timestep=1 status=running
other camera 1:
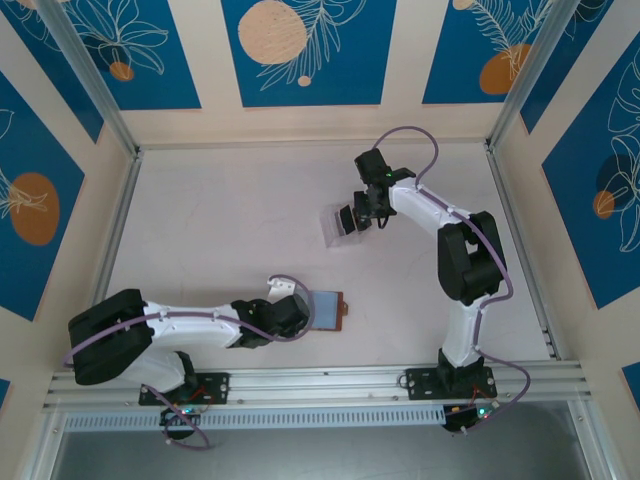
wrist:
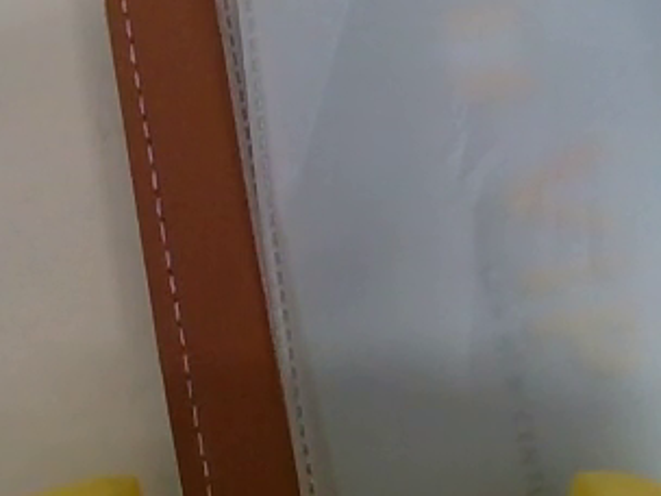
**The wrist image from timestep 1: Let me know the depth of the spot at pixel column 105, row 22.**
0.106 meters

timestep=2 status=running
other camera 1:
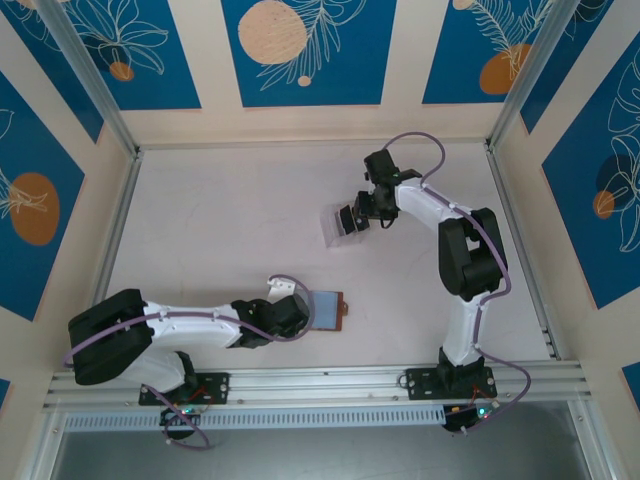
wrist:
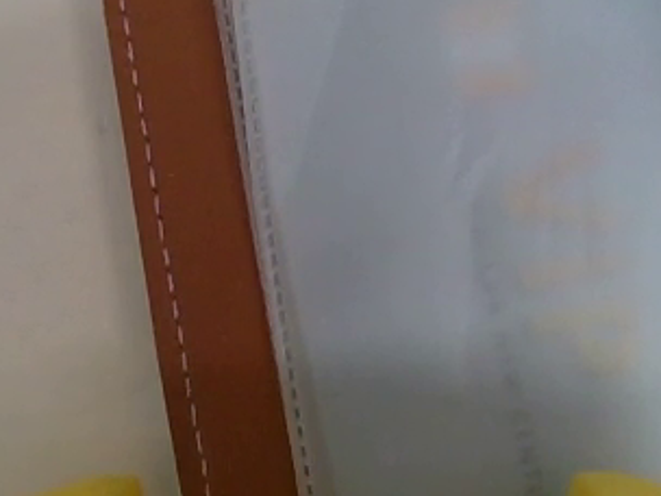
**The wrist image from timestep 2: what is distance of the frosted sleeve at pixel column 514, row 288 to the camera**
0.102 meters

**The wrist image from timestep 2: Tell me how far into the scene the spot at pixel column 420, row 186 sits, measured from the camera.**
0.103 meters

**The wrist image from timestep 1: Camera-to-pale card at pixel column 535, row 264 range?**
0.100 meters

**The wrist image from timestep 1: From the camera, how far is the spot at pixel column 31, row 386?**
0.103 meters

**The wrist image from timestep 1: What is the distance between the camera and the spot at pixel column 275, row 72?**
0.103 meters

